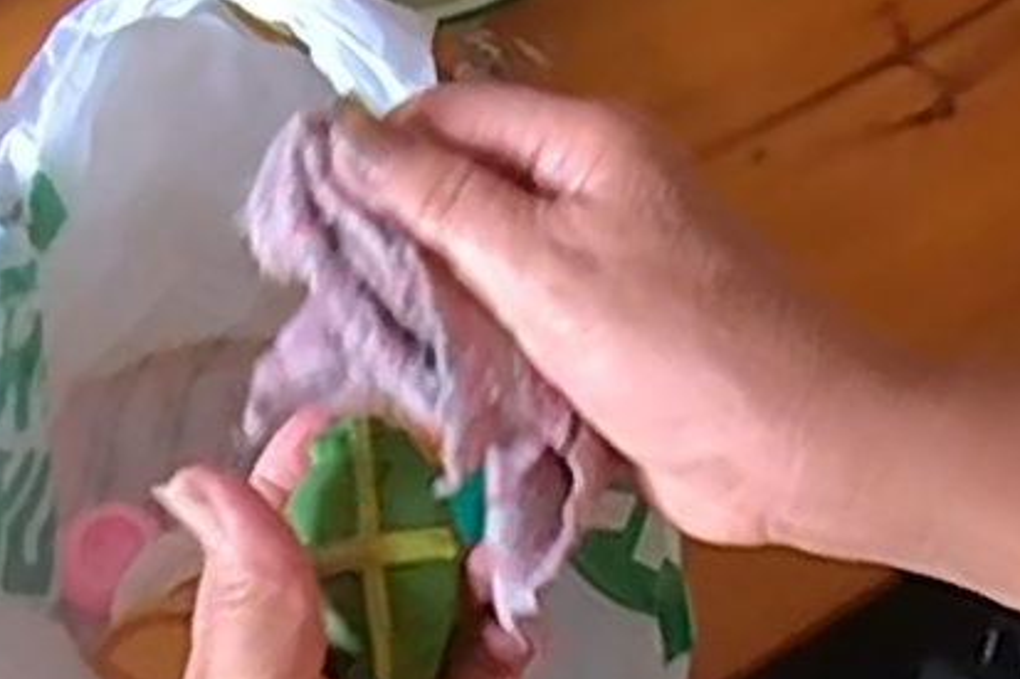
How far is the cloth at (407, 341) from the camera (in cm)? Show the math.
Edge pixels: (247, 201), (557, 578)
Real span ~ 10.5 cm
Span in pixels = sqrt((557 - 247)**2 + (578 - 201)**2) = 488 px
Focal length ~ 1620 px
Distance from the camera = focal length * real span / span in pixels = 1620 * 10.5 / 488 = 34.9 cm
